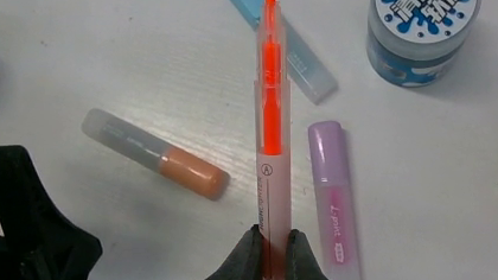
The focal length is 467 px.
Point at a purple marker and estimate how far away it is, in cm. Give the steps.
Pixel: (333, 204)
Edges: (317, 210), (354, 206)
Size in pixels = sqrt((354 - 317)**2 + (210 - 206)**2) = 37 px
True size ~ 2.5 cm
Depth = focal length * true size / size in pixels = 467 * 2.5 / 37 = 31.6 cm
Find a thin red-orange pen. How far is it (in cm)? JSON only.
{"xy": [269, 115], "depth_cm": 13.4}
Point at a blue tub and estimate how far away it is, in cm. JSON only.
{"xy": [422, 14], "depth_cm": 26.9}
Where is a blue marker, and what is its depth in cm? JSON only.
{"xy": [310, 67], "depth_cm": 33.4}
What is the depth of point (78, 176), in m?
0.359
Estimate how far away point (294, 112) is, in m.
0.343
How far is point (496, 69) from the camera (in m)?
0.328
